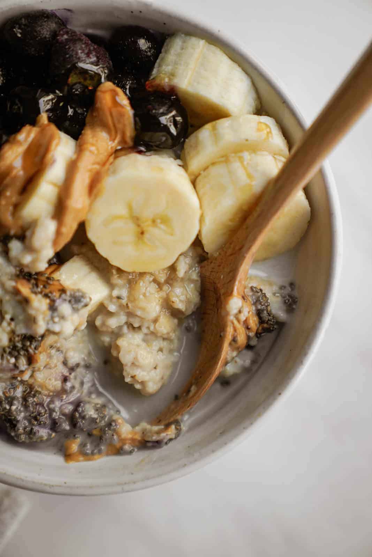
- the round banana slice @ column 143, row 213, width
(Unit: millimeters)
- 31 millimeters
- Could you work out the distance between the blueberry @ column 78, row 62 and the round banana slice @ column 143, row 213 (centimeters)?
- 4.4 centimeters
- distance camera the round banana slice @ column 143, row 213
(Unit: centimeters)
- 20.5 centimeters
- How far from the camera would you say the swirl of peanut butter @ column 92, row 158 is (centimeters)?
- 19.8 centimeters
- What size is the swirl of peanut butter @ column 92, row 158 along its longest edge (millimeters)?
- 45 millimeters
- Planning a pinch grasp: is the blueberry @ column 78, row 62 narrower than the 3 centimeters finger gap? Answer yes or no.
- Yes
